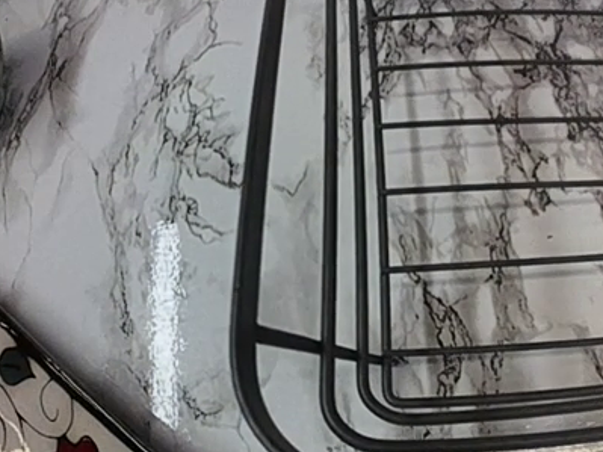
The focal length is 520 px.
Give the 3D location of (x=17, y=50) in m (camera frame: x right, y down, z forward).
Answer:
(-0.209, -0.131, 0.332)

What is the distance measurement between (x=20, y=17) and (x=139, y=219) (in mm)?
247

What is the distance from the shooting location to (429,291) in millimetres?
196

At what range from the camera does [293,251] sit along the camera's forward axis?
0.216 meters

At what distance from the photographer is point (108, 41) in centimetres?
30.5

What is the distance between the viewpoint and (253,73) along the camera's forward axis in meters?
0.262

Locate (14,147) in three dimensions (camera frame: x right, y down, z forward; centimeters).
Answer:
(-17.8, -5.0, 28.7)

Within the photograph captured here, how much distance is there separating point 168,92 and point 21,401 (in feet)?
0.571

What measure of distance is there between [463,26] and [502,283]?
13.5cm

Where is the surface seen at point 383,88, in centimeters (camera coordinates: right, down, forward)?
(3.9, -6.5, 24.0)

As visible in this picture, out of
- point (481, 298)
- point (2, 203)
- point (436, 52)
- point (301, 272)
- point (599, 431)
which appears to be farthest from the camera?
point (2, 203)

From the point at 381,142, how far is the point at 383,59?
4.9 centimetres

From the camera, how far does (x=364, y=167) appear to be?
224mm

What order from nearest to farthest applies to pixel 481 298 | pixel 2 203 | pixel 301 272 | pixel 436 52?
pixel 481 298 → pixel 301 272 → pixel 436 52 → pixel 2 203

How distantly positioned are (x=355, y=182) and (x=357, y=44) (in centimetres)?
7.9

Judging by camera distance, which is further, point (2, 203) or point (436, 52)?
point (2, 203)

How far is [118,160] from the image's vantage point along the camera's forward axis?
26.0cm

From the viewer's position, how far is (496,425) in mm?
170

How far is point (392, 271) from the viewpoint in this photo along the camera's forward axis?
20.3cm

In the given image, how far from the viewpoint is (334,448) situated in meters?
0.181

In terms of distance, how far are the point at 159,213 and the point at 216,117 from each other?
0.057m

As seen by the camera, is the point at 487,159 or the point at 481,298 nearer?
the point at 481,298

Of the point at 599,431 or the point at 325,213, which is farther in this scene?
the point at 325,213
